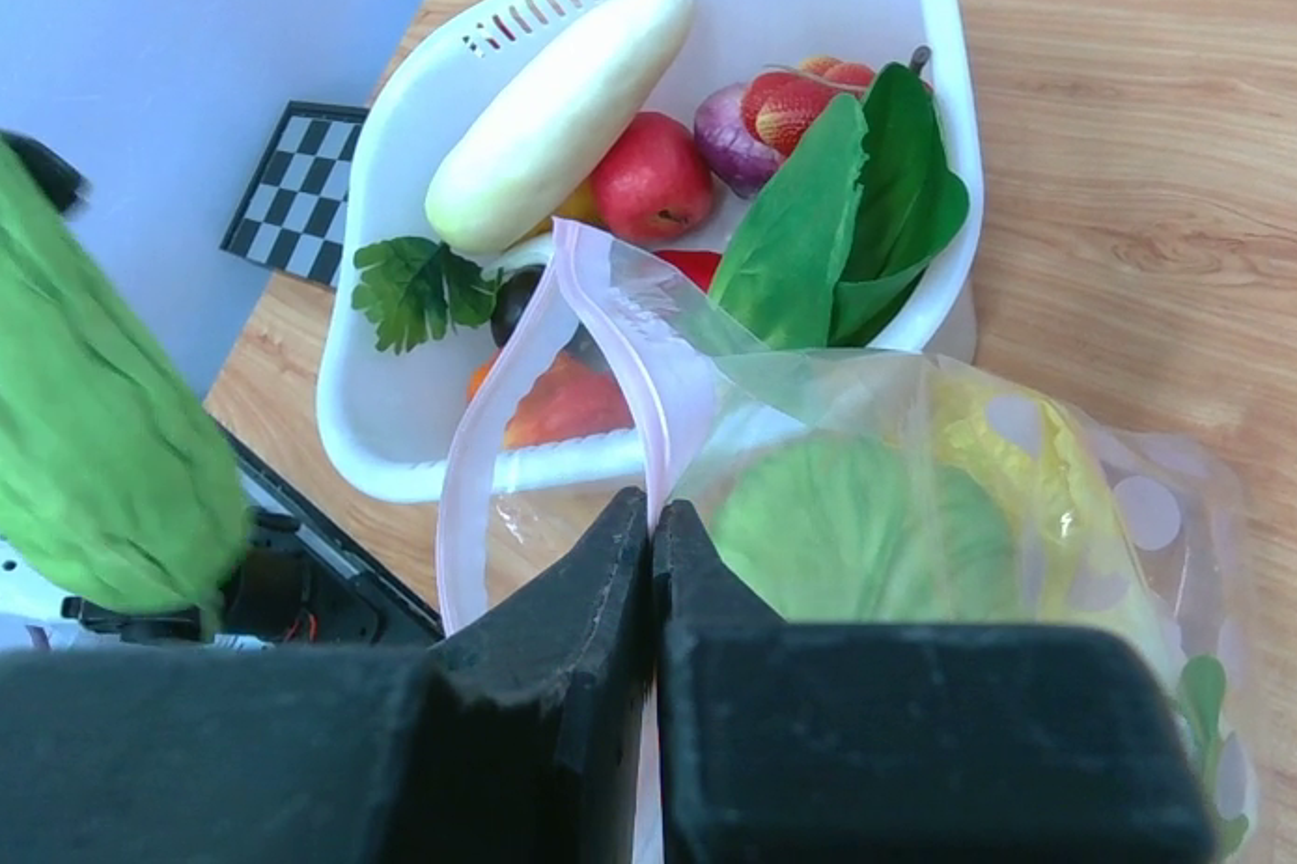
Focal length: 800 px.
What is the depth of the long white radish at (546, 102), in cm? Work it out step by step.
True size: about 6.4 cm
Opposite edges: (513, 76), (607, 150)
Apparent size = sqrt((607 - 513)^2 + (150 - 76)^2) = 120 px
Distance = focal length * true size / apparent size = 800 * 6.4 / 120 = 42.7 cm
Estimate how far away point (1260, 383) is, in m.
0.347
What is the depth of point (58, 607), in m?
0.455
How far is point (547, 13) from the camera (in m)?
0.448
